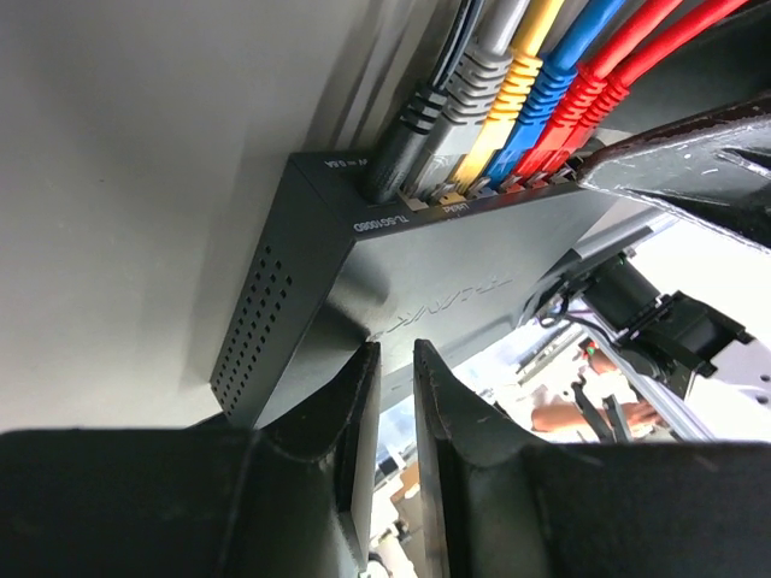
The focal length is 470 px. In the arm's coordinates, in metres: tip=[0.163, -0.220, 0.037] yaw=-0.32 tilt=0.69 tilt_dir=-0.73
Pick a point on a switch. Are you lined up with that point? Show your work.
Switch: at (396, 259)
Where the gripper would land, going straight down: (382, 335)
Offset right in the picture ≈ 0.005 m
Offset up in the picture ≈ 0.047 m
Picture right, in the arm's axes = (cos(yaw), sin(yaw)) = (cos(-0.32), sin(-0.32)) = (0.949, -0.315)
Picture up, in the arm's axes = (-sin(yaw), cos(yaw)) = (0.315, 0.949)
Move = offset right × picture right + offset up × picture up = 0.005 × (0.949, -0.315) + 0.047 × (0.315, 0.949) = (0.020, 0.043) m
Goal = tip + move = (0.163, -0.220) + (0.020, 0.043) = (0.183, -0.177) m
Distance to move = √(0.020² + 0.043²) = 0.047 m
Lined up (within 0.02 m)? 0.047 ≥ 0.02, so no
